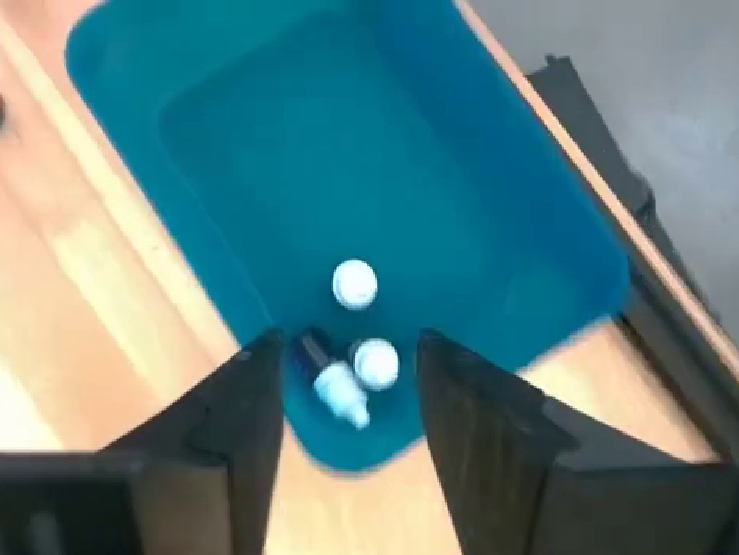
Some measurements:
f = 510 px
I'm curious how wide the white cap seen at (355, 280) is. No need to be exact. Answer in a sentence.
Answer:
The real width of the white cap seen at (355, 280) is roughly 17 millimetres.
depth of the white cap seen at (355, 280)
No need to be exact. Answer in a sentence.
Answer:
From the lens, the white cap seen at (355, 280) is about 202 millimetres away.
